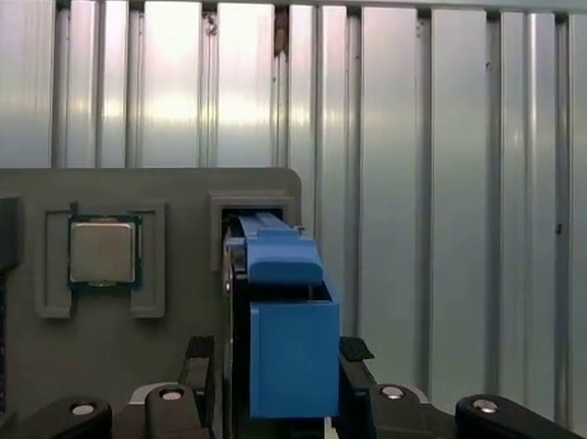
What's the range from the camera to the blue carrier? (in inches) 4.5
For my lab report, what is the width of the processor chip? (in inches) 1.3
